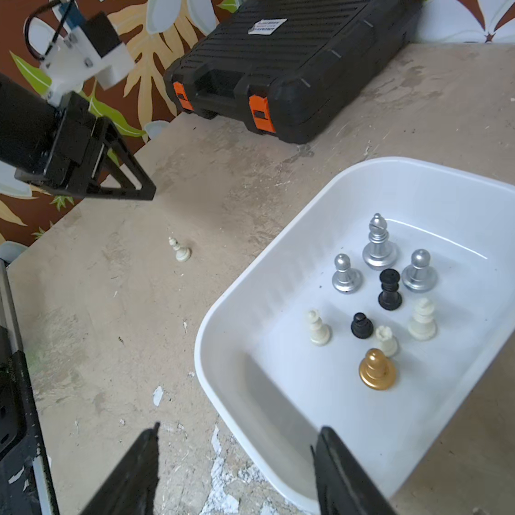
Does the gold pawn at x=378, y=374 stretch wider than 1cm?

yes

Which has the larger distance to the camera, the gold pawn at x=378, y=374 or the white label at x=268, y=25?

the white label

